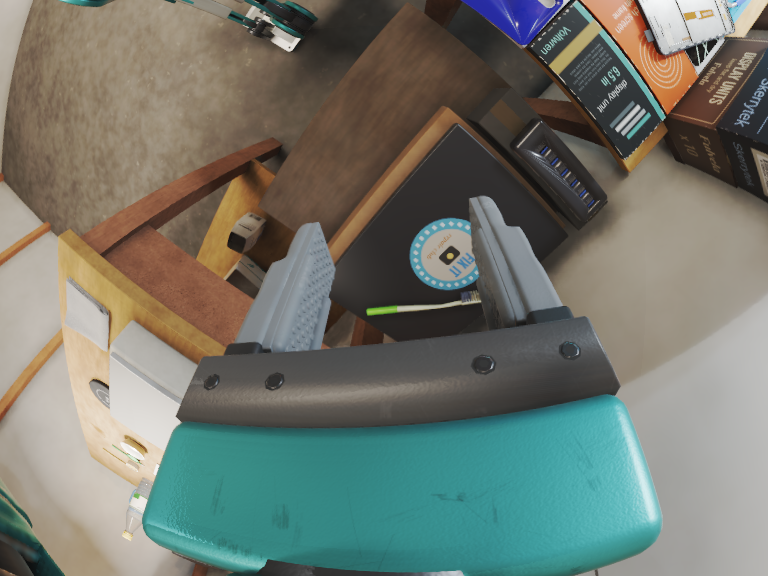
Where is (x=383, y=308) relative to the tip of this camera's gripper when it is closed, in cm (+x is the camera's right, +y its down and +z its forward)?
(-0.7, 5.3, 31.5)

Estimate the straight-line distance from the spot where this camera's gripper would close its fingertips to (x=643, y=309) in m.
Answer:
0.282

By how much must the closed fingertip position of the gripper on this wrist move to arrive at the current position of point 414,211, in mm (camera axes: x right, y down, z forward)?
(30, -68, 242)

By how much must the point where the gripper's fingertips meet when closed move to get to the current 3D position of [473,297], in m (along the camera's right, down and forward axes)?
(0.116, 0.037, 0.292)

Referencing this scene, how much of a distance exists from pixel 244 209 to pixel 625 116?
2.868 feet

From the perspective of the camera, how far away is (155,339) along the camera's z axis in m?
0.346

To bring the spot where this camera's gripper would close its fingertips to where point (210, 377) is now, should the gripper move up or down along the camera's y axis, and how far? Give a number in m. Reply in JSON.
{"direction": "down", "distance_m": 0.046}

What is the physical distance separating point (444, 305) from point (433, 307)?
0.61 inches

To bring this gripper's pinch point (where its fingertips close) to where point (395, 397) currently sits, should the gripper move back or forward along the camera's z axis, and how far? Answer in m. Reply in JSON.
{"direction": "back", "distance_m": 0.093}

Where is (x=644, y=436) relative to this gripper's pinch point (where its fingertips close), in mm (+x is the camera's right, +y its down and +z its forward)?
(209, 147, 46)

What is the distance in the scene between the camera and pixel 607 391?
49 mm

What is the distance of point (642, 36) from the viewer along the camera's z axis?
0.199m

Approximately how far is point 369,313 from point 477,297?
0.499ft

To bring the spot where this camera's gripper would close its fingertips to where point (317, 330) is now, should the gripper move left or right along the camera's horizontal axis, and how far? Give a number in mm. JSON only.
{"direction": "left", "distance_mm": 32}

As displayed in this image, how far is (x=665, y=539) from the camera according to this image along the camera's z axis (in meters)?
0.127

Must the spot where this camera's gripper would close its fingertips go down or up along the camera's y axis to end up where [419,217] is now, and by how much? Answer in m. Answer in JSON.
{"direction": "up", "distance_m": 0.061}

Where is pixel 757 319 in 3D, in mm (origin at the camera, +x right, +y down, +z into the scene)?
(302, 25, 146)

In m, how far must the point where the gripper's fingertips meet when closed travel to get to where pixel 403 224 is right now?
0.258

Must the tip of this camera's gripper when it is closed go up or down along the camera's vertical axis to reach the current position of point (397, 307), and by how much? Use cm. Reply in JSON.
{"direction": "down", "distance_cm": 5.1}

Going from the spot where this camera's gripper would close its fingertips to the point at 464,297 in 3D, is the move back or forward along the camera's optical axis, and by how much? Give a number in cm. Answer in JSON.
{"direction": "forward", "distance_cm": 29.2}
